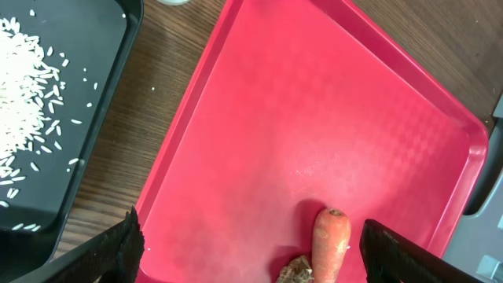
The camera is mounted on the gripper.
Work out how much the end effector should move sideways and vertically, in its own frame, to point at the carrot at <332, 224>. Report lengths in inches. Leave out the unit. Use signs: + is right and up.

3.0, -4.1

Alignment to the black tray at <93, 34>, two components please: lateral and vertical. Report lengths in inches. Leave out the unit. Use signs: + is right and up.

-4.0, 2.5

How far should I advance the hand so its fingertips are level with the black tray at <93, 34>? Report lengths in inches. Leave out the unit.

4.2

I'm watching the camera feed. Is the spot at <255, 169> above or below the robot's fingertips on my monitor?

above

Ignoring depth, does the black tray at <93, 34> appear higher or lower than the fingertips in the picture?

higher

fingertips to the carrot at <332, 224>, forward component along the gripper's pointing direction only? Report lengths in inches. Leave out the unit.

4.4

